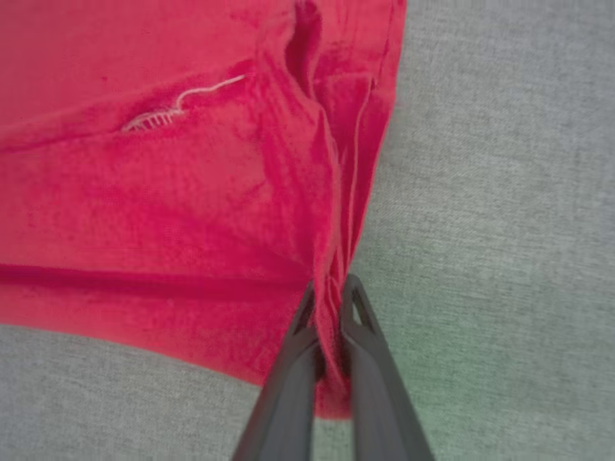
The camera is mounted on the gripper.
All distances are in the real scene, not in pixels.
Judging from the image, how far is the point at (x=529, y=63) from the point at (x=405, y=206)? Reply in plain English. The distance is about 7.7cm.
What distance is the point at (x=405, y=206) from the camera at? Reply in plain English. Close to 11.7cm.
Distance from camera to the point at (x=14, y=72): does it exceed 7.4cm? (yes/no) yes
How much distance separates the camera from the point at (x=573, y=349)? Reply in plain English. It's 10.6cm away.
